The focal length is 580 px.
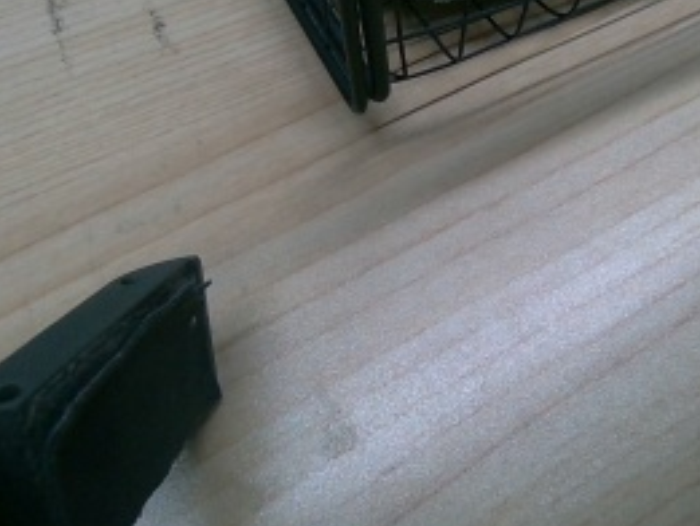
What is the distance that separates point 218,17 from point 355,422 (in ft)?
0.330

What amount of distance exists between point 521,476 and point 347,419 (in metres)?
0.029

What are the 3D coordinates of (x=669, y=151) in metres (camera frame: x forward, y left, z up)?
(0.110, -0.065, 0.023)

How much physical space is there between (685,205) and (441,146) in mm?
50

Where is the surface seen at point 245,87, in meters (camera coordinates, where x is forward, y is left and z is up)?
(0.131, 0.023, 0.039)

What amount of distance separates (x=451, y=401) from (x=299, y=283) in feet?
0.115

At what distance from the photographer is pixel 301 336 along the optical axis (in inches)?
4.13

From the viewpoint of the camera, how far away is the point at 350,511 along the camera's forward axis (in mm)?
92

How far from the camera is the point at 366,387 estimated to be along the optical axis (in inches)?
3.92

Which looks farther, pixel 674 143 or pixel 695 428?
pixel 674 143

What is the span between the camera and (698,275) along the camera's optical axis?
0.325 ft

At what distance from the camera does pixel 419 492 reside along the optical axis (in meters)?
0.091

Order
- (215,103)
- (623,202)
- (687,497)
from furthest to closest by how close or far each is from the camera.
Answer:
(215,103) → (623,202) → (687,497)

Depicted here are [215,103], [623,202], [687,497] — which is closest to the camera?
[687,497]

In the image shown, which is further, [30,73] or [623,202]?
[30,73]

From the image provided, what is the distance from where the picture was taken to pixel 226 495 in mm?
96

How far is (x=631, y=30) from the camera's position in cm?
12.5

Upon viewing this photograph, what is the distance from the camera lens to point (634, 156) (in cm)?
11.1

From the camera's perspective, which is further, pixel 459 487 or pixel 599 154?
pixel 599 154

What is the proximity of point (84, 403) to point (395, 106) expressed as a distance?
0.086 meters

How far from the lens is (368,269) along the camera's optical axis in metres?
0.109

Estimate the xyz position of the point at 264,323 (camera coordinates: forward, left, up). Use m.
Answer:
(0.107, 0.015, -0.011)
